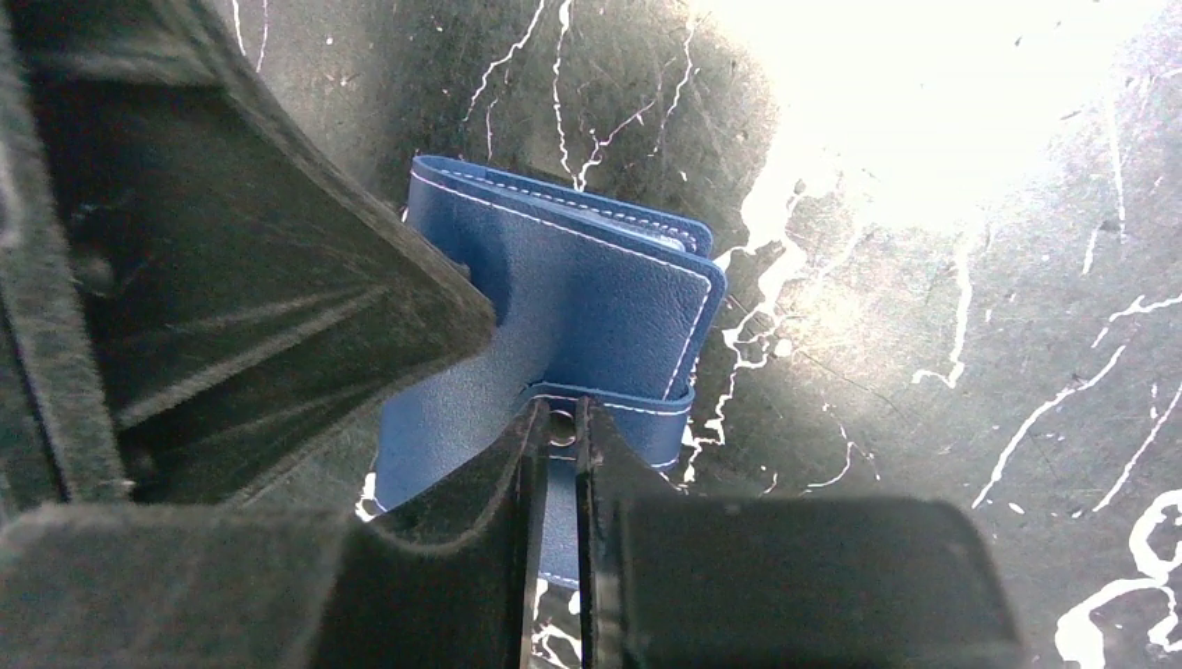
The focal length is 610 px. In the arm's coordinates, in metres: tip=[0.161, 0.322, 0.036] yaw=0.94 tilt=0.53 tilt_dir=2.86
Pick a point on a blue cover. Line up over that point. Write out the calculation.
Blue cover: at (597, 278)
Going straight down, the gripper lands at: (563, 405)
Gap right in the image ≈ 0.009 m
Gap up in the image ≈ 0.034 m
Image right, in the arm's axes = (cos(yaw), sin(yaw)) = (cos(0.94), sin(0.94)) = (0.590, 0.808)
Image up, in the arm's axes = (-sin(yaw), cos(yaw)) = (-0.808, 0.590)
Move = gap right * image right + gap up * image up = 0.009 * (0.590, 0.808) + 0.034 * (-0.808, 0.590) = (-0.022, 0.027) m
New position = tip + move = (0.161, 0.322) + (-0.022, 0.027) = (0.139, 0.349) m
Length of the move = sqrt((-0.022)^2 + 0.027^2) = 0.035 m
Lined up before moving (within 0.02 m)? 0.035 >= 0.02, so no
